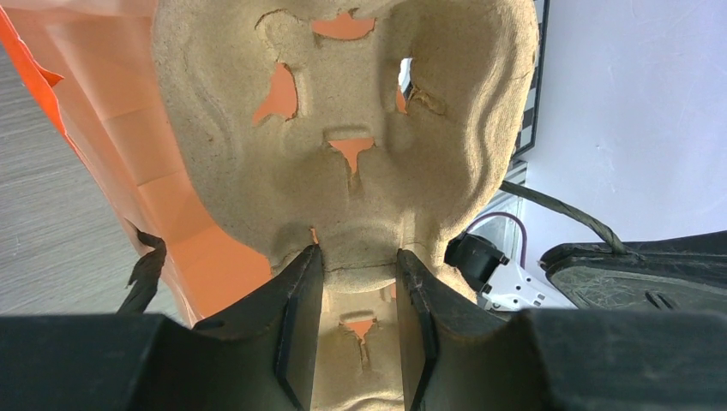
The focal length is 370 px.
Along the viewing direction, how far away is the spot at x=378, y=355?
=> 0.163m from the camera.
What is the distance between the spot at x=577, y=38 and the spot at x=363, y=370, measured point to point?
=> Just about 0.670m.
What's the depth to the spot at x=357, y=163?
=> Around 0.151m.
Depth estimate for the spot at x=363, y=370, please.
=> 0.162m.
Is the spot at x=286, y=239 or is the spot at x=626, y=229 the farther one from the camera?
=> The spot at x=626, y=229 sits farther back.
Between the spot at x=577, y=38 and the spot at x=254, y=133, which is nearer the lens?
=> The spot at x=254, y=133, by the look of it.
